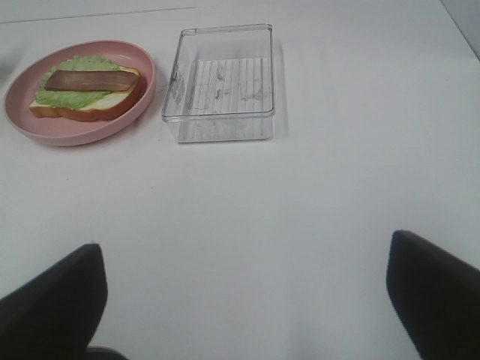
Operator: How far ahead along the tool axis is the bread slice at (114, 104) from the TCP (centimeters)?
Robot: Something like 38.6 centimeters.
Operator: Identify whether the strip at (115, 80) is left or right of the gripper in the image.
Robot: Hmm, left.
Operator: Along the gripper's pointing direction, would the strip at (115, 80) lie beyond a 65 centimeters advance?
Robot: No.
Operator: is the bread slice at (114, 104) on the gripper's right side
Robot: No.
